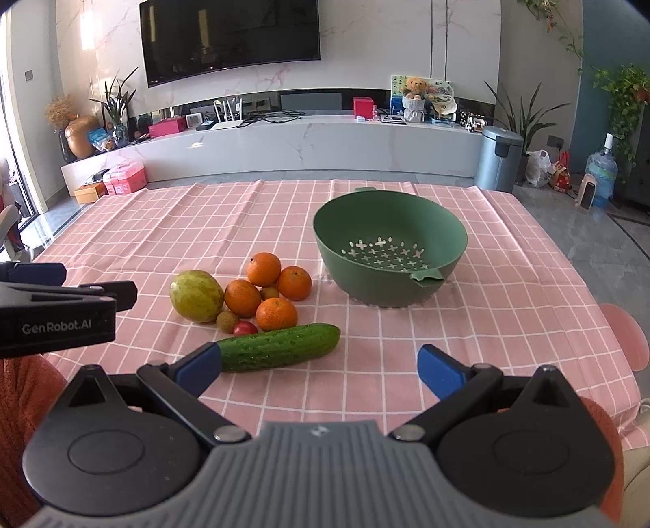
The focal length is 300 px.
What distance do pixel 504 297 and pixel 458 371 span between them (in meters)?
0.343

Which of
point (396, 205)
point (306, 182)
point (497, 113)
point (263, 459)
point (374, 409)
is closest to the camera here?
point (263, 459)

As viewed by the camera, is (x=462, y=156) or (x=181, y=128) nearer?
(x=462, y=156)

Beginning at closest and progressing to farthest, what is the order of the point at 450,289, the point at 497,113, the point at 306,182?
the point at 450,289 → the point at 306,182 → the point at 497,113

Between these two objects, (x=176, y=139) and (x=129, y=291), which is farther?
(x=176, y=139)

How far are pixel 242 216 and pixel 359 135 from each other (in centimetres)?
134.1

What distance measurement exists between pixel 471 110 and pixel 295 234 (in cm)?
186.3

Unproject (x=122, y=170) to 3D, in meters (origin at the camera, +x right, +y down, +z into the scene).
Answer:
(-1.381, -0.716, 1.702)

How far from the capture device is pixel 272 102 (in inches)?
70.72

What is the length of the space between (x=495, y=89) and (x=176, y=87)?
86.79 inches

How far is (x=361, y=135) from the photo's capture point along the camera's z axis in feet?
5.386

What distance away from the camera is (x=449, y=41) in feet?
4.481

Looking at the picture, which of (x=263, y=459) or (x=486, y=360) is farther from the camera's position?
(x=486, y=360)

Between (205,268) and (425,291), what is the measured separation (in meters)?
0.313

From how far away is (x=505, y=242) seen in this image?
471 mm

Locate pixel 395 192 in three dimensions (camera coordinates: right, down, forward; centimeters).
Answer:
(11.1, -12.2, 43.6)

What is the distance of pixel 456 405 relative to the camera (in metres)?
0.068

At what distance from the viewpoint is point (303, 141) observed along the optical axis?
169.4 centimetres

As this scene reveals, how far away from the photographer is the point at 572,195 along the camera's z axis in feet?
5.277

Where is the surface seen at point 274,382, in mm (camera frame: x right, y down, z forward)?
(-48, 111, 295)

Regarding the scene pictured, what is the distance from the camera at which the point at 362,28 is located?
139.1cm

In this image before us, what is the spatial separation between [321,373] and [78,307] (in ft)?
0.813

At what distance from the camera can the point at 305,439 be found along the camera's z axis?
55 mm
